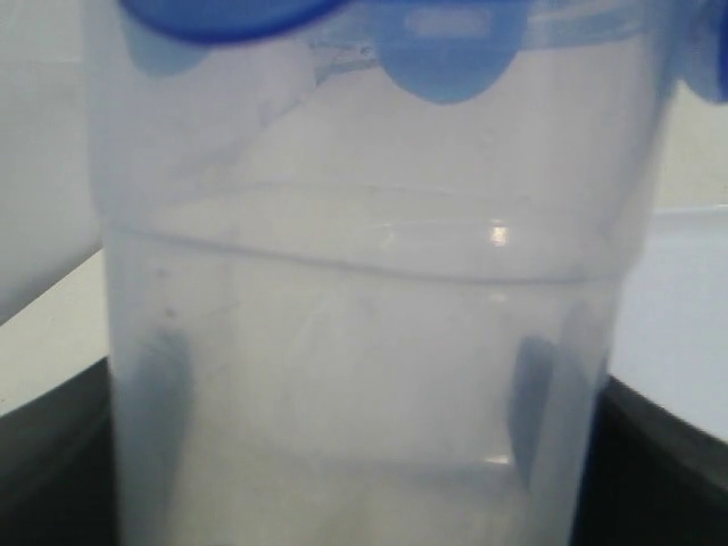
Input: distance from camera to pixel (77, 127)?
[A] 79.6 cm
[B] 47.8 cm
Output: B
Input: Compute the norm of the vector from pixel (700, 397) to pixel (93, 175).
[A] 74.1 cm
[B] 47.0 cm
Output: B
Input: How much more distant than pixel (68, 342) is pixel (93, 175)?
[A] 27.4 cm
[B] 58.6 cm
[C] 6.0 cm
[D] 12.8 cm
Output: D
